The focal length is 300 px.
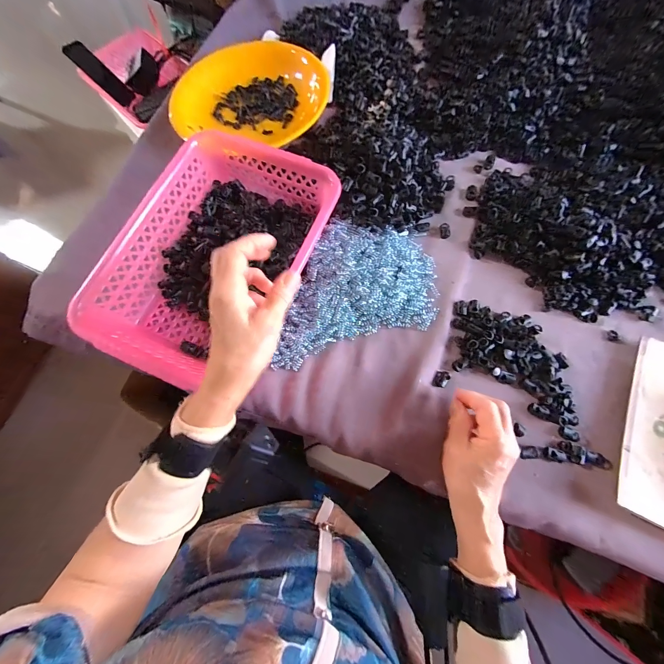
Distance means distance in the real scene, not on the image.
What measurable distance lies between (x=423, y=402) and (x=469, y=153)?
1.278 ft

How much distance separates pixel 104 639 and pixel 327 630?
0.168 metres

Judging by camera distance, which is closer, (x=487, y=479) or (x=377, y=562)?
(x=487, y=479)

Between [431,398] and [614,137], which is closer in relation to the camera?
[431,398]

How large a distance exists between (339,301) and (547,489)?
0.328 m

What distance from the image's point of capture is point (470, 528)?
0.922 feet

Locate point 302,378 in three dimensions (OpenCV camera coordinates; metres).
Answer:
(-0.036, 0.058, 0.374)

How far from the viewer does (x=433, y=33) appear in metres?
0.528

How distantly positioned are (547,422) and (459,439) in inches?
5.30

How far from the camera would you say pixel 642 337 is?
375mm

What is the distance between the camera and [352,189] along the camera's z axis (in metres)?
0.404

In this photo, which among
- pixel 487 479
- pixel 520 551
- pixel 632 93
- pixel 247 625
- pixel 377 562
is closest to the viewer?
pixel 247 625

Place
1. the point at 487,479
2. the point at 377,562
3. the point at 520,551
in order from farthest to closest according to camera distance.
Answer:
the point at 520,551
the point at 377,562
the point at 487,479

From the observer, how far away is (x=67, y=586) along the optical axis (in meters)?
0.237

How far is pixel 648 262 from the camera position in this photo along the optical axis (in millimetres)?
395

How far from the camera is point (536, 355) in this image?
1.215 ft

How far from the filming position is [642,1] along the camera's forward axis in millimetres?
451

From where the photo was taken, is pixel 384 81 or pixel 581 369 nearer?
pixel 581 369

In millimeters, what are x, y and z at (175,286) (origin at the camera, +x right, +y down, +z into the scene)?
(-209, -61, 398)

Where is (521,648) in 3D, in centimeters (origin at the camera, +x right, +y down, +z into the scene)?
(15.9, 26.6, 25.0)

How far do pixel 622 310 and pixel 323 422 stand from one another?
41.8cm

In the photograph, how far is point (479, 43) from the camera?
0.483 meters

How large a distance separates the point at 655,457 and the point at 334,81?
0.677m
